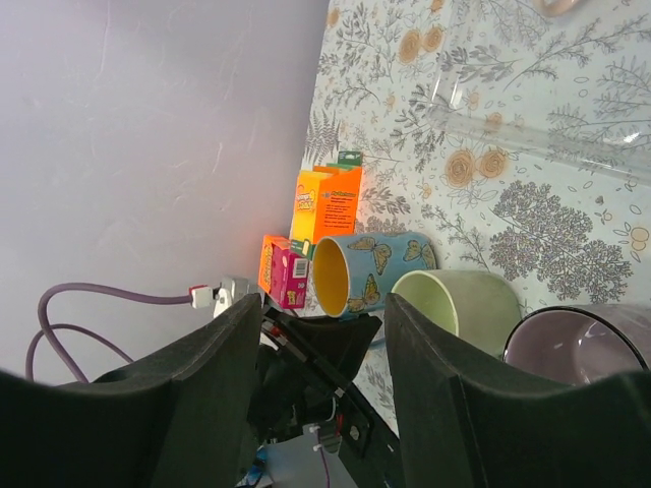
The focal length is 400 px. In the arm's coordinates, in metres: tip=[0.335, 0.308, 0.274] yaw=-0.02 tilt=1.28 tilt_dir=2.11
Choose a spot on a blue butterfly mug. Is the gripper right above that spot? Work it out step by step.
Blue butterfly mug: pixel (358, 268)
Spot straight below the gripper: (648, 289)
Offset right in the image ≈ -0.191 m
Offset up in the image ≈ 0.018 m
Image right, in the arm's axes = (cos(yaw), sin(yaw)) = (cos(-0.02), sin(-0.02)) = (1.000, -0.020)
Image up, in the arm's axes = (-sin(yaw), cos(yaw)) = (0.020, 1.000)
Move = offset right × image right + offset up × image up = -0.191 × (1.000, -0.020) + 0.018 × (0.020, 1.000) = (-0.191, 0.022) m
Goal = tip + move = (0.335, 0.308) + (-0.191, 0.022) = (0.144, 0.330) m
Length of the move = √((-0.191)² + 0.022²) = 0.192 m
Lined up (within 0.02 m)? 0.192 ≥ 0.02, so no
